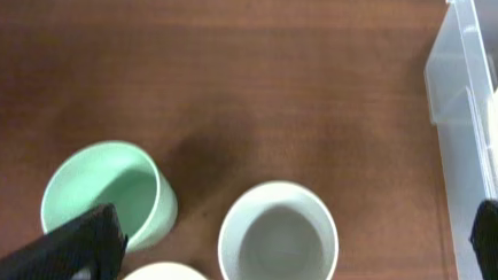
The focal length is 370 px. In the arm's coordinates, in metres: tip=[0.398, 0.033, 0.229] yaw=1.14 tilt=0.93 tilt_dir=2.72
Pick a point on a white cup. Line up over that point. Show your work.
White cup: pixel (279, 238)
Where the gripper would land: (301, 261)
Offset right in the picture ~ -0.019 m
Offset up in the picture ~ 0.018 m
Picture right, in the arm's axes = (cos(yaw), sin(yaw)) = (cos(1.14), sin(1.14)) = (0.418, 0.909)
Picture up, in the arm's axes = (-sin(yaw), cos(yaw)) = (-0.909, 0.418)
Move = offset right * picture right + offset up * picture up = -0.019 * (0.418, 0.909) + 0.018 * (-0.909, 0.418) = (-0.024, -0.010) m
New position = tip + move = (0.398, 0.033) + (-0.024, -0.010) = (0.374, 0.023) m
Distance to move = sqrt((-0.024)**2 + (-0.010)**2) = 0.026 m
Lined up before the move (within 0.02 m)? 0.026 >= 0.02, so no
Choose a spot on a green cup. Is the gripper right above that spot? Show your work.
Green cup: pixel (110, 173)
Where the gripper would land: (301, 261)
Offset right in the picture ~ -0.155 m
Offset up in the picture ~ 0.061 m
Picture right, in the arm's axes = (cos(yaw), sin(yaw)) = (cos(1.14), sin(1.14)) = (0.418, 0.909)
Picture up, in the arm's axes = (-sin(yaw), cos(yaw)) = (-0.909, 0.418)
Move = offset right * picture right + offset up * picture up = -0.155 * (0.418, 0.909) + 0.061 * (-0.909, 0.418) = (-0.120, -0.115) m
New position = tip + move = (0.398, 0.033) + (-0.120, -0.115) = (0.278, -0.082) m
Distance to move = sqrt((-0.120)**2 + (-0.115)**2) = 0.166 m
Lined up (within 0.02 m)? 0.166 >= 0.02, so no
